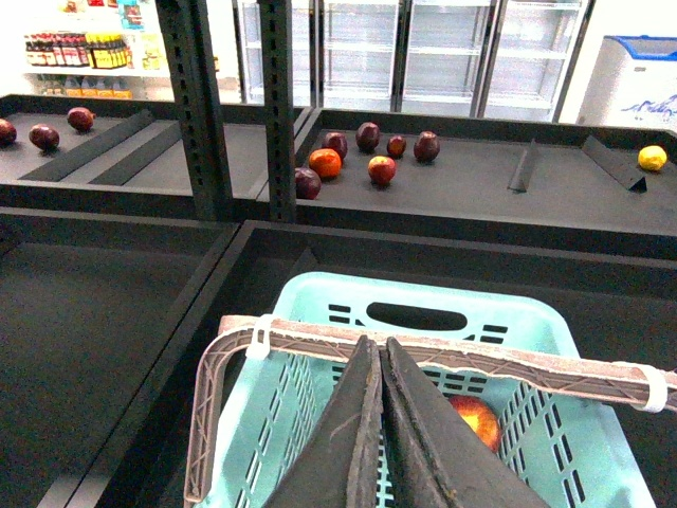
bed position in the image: No bed in this image.
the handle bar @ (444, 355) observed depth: 225 millimeters.
